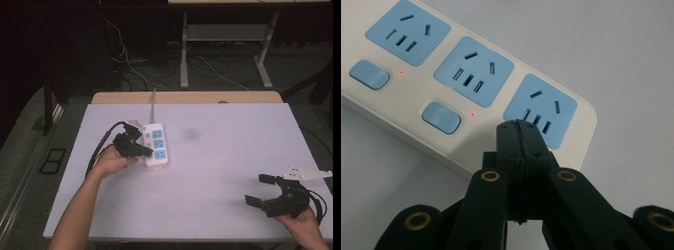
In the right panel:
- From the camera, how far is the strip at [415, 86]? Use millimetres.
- 113 millimetres.
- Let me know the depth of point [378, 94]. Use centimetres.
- Looks like 10.7 centimetres.
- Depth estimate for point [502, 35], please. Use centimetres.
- About 17.3 centimetres.
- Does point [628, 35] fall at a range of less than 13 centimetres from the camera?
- No.
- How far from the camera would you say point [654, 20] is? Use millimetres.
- 222 millimetres or so.
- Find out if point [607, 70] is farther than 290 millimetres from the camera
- No.
